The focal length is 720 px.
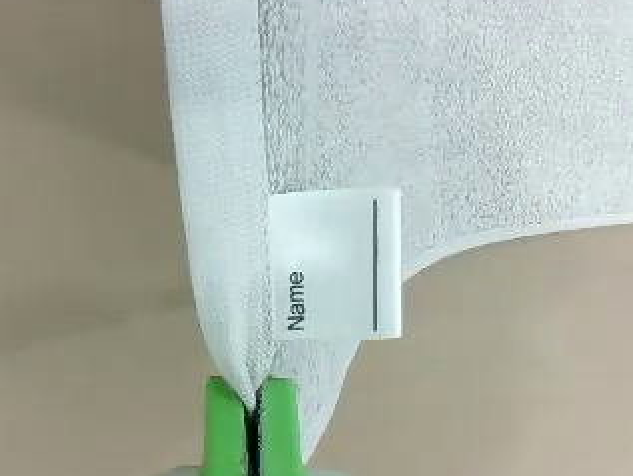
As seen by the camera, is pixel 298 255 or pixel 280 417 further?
pixel 298 255

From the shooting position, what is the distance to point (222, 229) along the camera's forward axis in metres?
0.14

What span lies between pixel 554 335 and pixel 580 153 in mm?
91

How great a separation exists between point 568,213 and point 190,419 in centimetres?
18.5

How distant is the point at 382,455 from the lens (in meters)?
0.33

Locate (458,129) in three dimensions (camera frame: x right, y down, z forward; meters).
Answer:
(0.055, -0.041, 0.273)

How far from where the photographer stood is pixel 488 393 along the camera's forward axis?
337 millimetres

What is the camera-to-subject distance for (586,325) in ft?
1.13

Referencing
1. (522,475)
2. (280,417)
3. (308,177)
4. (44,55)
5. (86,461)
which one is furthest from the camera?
(522,475)

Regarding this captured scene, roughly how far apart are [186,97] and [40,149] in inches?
4.31

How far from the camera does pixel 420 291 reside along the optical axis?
30.0 centimetres

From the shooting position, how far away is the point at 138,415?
0.907ft

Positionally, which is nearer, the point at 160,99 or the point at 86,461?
the point at 160,99

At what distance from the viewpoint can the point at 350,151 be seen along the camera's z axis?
0.25 meters

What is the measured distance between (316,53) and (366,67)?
0.068 feet

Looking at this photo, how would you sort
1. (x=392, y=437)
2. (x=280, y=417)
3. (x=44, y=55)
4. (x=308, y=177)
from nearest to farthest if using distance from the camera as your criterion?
1. (x=280, y=417)
2. (x=44, y=55)
3. (x=308, y=177)
4. (x=392, y=437)

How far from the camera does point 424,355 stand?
0.31 metres

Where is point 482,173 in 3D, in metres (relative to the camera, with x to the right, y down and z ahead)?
(0.067, -0.026, 0.285)

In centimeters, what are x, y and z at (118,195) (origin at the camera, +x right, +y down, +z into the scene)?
(-6.7, -1.5, 24.1)

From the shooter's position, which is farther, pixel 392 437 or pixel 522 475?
pixel 522 475

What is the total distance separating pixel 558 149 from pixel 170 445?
20.3cm

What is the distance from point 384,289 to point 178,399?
149 mm

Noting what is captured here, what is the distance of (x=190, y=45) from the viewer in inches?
5.41
